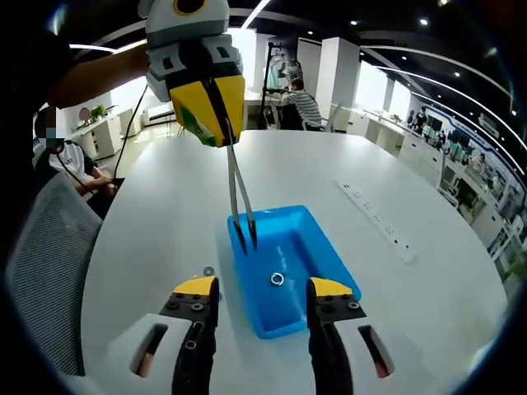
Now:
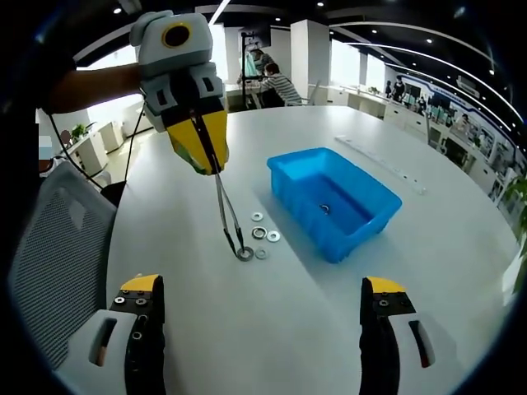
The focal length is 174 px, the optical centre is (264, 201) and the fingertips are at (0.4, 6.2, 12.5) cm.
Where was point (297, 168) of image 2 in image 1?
[267, 225]
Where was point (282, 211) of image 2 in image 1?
[232, 269]
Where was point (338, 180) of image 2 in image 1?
[308, 244]
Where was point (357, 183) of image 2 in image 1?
[323, 257]
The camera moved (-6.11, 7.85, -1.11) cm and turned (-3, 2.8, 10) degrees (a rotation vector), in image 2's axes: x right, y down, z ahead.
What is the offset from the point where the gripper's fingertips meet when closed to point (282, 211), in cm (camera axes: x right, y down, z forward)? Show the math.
Same point in image 1: (232, 269)
Lens distortion: too large to triangulate
Estimated depth ≈ 24.1 cm
Right of the camera = (x - centre x) * depth / focal length = (282 - 264) * 24.1 / 174 = 2.5 cm
Down from the camera = (y - centre y) * depth / focal length = (211 - 201) * 24.1 / 174 = 1.4 cm
Offset = (right, down, depth) - fingertips = (2.5, 1.4, 24.1) - (0.4, 6.2, 12.5) = (2.1, -4.8, 11.6) cm
Between the fingers? no
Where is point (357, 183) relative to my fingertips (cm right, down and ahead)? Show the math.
Same point in image 1: (323, 257)
Lens distortion: too large to triangulate
Estimated depth ≈ 23.8 cm
Right of the camera ≈ 14.2 cm
Down from the camera ≈ -2.8 cm
Offset = (right, down, depth) - fingertips = (14.2, -2.8, 23.8) - (0.4, 6.2, 12.5) = (13.8, -9.0, 11.3) cm
Between the fingers? no
